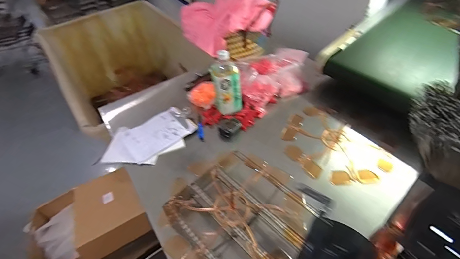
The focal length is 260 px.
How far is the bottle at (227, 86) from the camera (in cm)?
84.8
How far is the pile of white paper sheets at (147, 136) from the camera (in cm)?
84.2
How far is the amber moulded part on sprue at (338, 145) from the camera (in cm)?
77.6
